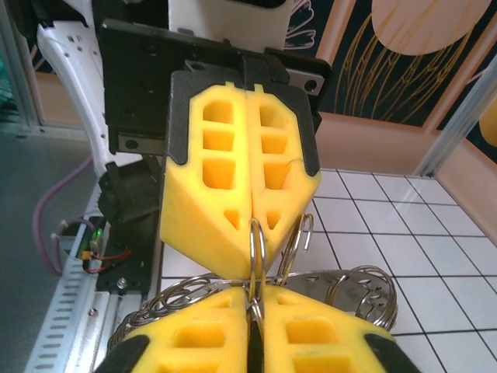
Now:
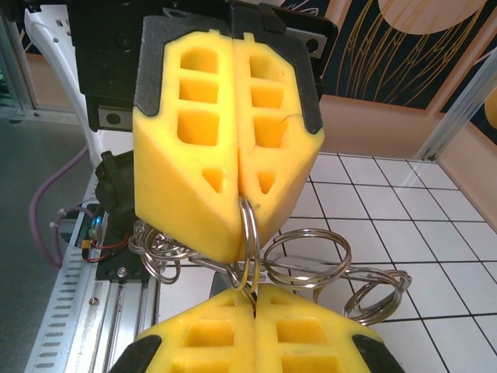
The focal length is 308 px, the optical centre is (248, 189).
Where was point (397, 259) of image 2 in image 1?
[398, 273]
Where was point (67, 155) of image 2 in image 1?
[70, 169]
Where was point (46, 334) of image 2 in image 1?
[44, 346]
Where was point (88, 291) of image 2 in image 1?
[87, 302]
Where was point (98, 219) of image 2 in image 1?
[99, 231]
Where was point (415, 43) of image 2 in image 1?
[409, 63]
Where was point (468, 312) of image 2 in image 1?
[473, 327]
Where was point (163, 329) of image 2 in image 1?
on the gripper
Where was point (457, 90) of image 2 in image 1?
[451, 108]
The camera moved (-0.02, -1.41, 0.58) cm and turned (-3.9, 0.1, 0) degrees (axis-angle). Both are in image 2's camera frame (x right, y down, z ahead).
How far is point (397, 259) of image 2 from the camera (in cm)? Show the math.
Same point in image 1: (398, 273)
Lens distortion: small
Without the rotation = (398, 273) rotated by (3.9, -0.1, 0) degrees = (395, 251)
Shift in y = 251 − 259 = -8 px, too small to triangulate
Depth by eye ≈ 55.3 cm
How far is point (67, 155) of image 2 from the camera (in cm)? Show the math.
Same point in image 1: (70, 169)
Lens distortion: small
Without the rotation = (70, 169) rotated by (3.9, -0.1, 0) degrees = (68, 148)
Shift in y = 148 − 155 = -7 px, too small to triangulate
Depth by eye ≈ 56.7 cm
